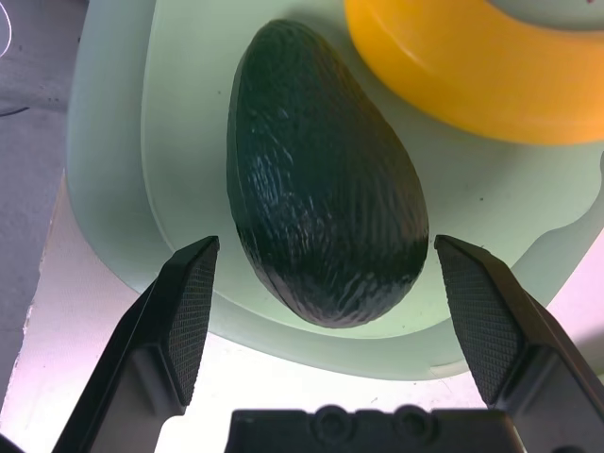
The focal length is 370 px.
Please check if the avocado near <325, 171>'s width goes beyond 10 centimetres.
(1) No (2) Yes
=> (1)
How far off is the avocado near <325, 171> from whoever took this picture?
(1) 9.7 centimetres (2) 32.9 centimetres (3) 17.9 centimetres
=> (1)
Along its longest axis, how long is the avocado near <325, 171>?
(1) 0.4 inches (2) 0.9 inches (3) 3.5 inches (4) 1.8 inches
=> (3)
